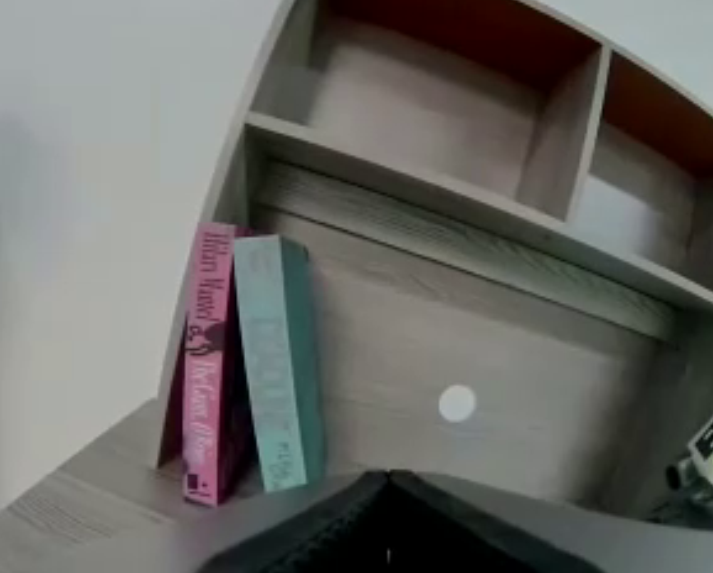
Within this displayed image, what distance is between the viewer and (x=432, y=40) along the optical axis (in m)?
0.415

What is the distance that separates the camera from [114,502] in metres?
0.255

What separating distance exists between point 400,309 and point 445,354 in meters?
0.081

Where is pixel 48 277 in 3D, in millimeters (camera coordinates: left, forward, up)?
(416, 429, 13)

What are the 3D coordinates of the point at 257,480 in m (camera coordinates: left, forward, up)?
(0.103, 0.352, -0.198)

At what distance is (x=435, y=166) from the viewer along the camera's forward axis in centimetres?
43.5

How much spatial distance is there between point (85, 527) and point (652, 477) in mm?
650

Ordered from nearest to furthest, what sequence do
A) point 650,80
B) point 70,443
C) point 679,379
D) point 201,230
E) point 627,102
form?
1. point 201,230
2. point 650,80
3. point 627,102
4. point 679,379
5. point 70,443

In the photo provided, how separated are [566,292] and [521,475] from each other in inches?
10.57

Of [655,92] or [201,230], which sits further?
[655,92]

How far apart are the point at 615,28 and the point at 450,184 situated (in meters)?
0.451

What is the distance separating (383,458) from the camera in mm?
460

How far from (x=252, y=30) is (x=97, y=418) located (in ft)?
1.801

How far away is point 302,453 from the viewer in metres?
0.281

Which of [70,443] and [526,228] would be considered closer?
[526,228]

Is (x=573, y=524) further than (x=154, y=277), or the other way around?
(x=154, y=277)

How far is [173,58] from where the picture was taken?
16.30 inches

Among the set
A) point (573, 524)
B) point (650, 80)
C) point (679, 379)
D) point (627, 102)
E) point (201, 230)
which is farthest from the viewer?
point (679, 379)

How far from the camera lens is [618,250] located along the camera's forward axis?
0.315 meters

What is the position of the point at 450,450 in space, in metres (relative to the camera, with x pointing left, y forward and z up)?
(-0.123, 0.461, -0.220)

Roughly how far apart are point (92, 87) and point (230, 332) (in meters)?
0.412

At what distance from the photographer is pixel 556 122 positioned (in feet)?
1.240

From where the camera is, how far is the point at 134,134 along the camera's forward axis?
1.377 feet
